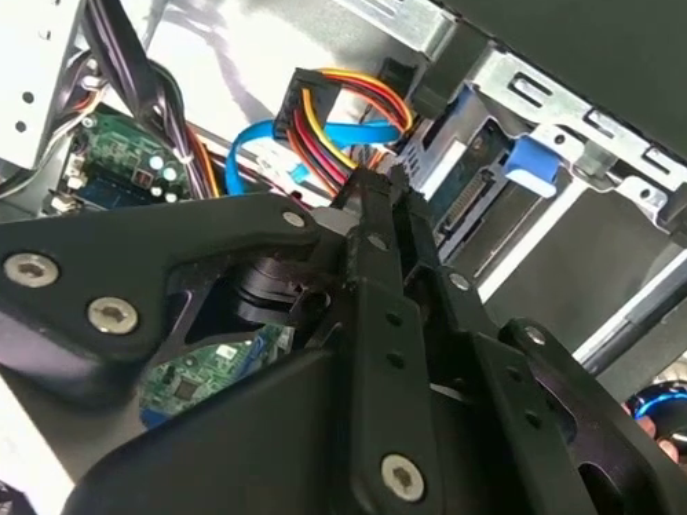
Operator: Which is nearer to us in this shot, pixel (271,495) or pixel (563,255)?
Robot: pixel (271,495)
Operator: Given 0.6 metres, is pixel (559,274) nearer the camera than that? True or false?
Robot: true
Operator: what depth is pixel (139,44) at
[m]
Robot: 0.19 metres
Operator: Camera distance of pixel (97,332), in m?
Robot: 0.07 metres
Operator: Depth reading at pixel (3,148), in m?
Robot: 0.16 metres
